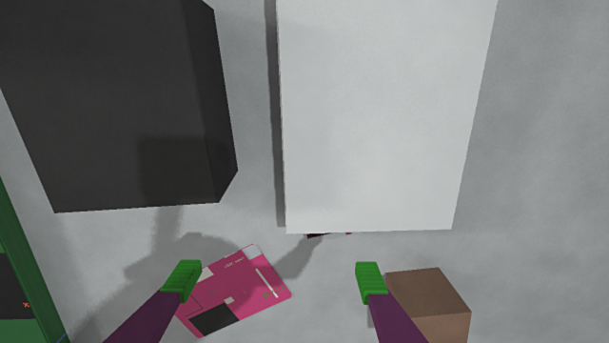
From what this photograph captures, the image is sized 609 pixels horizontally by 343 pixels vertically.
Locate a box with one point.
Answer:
[119,101]

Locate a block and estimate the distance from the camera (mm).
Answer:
[431,304], 164 mm

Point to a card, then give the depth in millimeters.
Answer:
[231,292], 194 millimeters

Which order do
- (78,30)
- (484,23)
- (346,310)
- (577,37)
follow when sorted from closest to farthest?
(78,30) → (484,23) → (577,37) → (346,310)

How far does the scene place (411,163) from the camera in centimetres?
14.3

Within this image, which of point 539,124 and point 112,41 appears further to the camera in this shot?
point 539,124

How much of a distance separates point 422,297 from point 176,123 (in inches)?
6.82

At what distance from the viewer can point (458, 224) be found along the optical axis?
0.18m

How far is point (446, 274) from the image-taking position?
0.20 meters

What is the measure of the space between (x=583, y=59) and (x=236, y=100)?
19.4 centimetres

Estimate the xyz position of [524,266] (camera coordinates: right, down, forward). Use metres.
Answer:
(0.162, 0.070, 0.195)

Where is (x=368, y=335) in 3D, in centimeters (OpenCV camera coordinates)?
(5.2, 13.3, 21.5)

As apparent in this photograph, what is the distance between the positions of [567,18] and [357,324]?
0.23 meters

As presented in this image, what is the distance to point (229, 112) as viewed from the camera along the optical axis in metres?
0.15

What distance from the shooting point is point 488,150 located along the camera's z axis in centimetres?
16.3

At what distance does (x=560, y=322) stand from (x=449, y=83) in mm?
233

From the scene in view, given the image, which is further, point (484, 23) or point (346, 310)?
point (346, 310)

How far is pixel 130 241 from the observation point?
0.583 ft

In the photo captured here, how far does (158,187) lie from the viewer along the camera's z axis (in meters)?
0.12

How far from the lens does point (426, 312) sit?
0.16 metres
